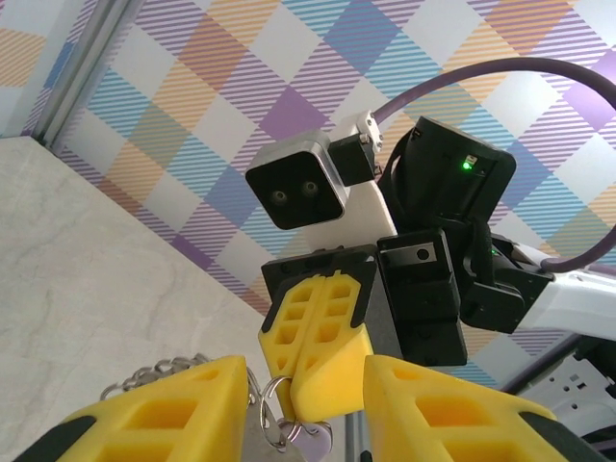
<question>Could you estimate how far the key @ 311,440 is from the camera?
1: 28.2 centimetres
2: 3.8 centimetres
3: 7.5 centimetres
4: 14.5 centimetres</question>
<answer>4</answer>
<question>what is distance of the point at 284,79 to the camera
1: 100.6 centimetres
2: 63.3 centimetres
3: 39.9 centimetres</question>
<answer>2</answer>
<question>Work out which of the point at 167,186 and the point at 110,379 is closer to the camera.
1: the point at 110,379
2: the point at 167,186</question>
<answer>1</answer>
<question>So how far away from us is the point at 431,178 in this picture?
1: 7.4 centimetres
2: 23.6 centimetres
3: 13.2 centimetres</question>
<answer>2</answer>
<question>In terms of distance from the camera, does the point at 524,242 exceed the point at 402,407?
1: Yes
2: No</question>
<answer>1</answer>
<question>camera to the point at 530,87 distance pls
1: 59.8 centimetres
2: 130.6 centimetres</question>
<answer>1</answer>
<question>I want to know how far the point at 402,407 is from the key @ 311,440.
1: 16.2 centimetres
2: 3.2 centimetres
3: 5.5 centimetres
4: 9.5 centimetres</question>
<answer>4</answer>
